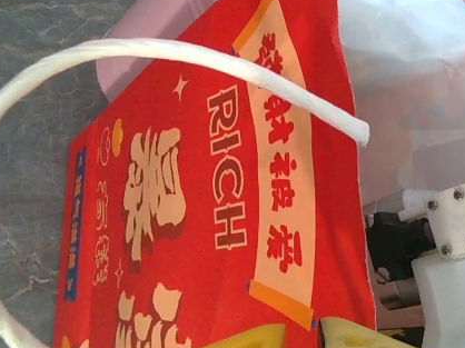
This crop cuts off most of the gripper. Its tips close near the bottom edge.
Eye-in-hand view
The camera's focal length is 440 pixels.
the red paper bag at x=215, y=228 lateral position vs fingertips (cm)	left 3
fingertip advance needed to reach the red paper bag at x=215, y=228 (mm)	64
